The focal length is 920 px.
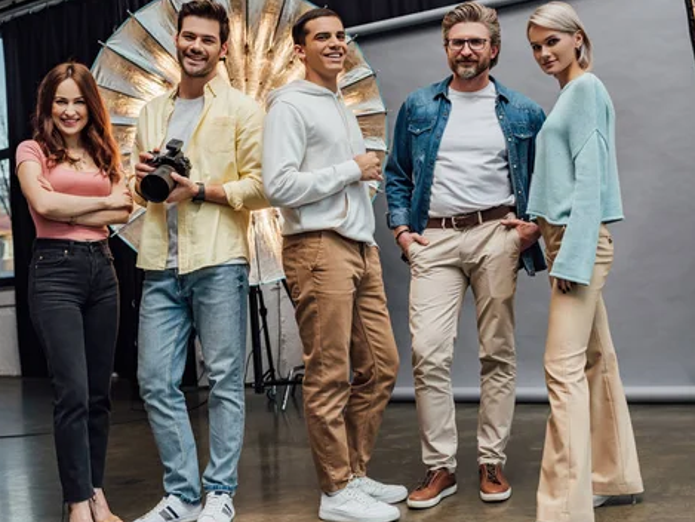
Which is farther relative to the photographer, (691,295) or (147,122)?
(691,295)

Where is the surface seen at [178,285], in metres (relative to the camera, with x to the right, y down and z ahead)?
(-0.49, 0.07, 2.70)

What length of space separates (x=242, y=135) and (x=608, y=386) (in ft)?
4.26

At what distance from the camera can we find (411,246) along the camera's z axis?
296cm

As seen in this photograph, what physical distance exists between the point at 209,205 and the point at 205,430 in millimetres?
2203

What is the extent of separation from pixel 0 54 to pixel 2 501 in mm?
6667

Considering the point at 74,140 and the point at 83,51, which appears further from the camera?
the point at 83,51

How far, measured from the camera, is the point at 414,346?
2894 mm

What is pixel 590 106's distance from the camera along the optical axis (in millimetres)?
2370

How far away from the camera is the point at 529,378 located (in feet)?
15.7

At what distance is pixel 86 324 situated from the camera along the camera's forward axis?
8.80ft

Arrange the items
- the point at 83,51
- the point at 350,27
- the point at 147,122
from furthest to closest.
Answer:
the point at 83,51 → the point at 350,27 → the point at 147,122

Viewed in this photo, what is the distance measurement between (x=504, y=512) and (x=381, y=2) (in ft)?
11.9

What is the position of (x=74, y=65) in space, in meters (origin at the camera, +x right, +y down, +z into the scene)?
(-0.81, -0.58, 2.75)

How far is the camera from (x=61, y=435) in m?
2.57

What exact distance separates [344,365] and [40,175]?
1027 mm

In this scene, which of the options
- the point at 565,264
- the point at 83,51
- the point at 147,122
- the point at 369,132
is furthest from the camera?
the point at 83,51

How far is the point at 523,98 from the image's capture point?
303 cm

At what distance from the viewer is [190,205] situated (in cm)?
265

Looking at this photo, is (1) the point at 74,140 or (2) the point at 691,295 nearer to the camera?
(1) the point at 74,140

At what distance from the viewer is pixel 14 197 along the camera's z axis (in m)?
8.27

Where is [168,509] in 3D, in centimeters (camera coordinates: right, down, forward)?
(-53, 73, 271)

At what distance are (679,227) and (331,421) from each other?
2504 millimetres
